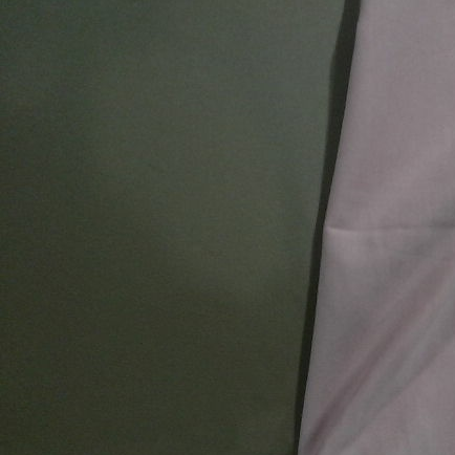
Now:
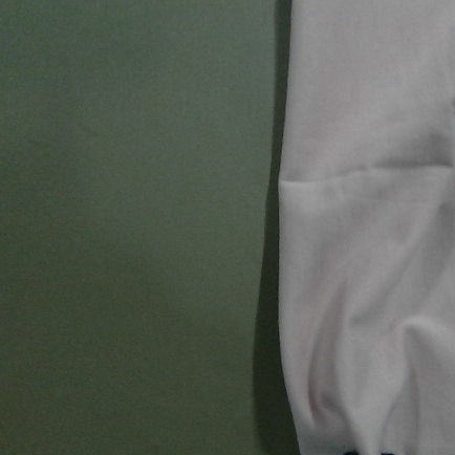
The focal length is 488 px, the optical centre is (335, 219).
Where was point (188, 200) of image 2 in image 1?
[238, 241]
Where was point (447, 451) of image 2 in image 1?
out of view
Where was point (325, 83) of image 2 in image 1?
[376, 138]
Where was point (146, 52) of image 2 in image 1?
[210, 97]
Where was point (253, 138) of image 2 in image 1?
[304, 186]
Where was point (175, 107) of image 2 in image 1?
[233, 151]
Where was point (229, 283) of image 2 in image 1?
[270, 324]
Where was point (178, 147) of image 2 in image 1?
[233, 189]
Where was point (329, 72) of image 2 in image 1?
[380, 128]
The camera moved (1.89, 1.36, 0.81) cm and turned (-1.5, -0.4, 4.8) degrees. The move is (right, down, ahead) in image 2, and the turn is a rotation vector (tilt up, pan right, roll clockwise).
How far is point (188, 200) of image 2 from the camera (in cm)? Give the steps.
Same point in image 1: (238, 241)
Lens distortion: small
Without the rotation = (238, 241) rotated by (1.5, 0.4, -4.8) degrees = (243, 236)
Disparity in x = 243 - 188 = 55 px
Pixels from centre = 243 - 335 = -92 px
Depth = (focal length · move right - pixels from centre · move ahead) / disparity = (488 · 1.89 - (-92) · 0.81) / 55 = (922.32 - (-74.52)) / 55 = 996.84 / 55 = 18.1 cm
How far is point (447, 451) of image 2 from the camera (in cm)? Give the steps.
Same point in image 1: out of view, so can't triangulate
Estimated depth ≈ 18.2 cm
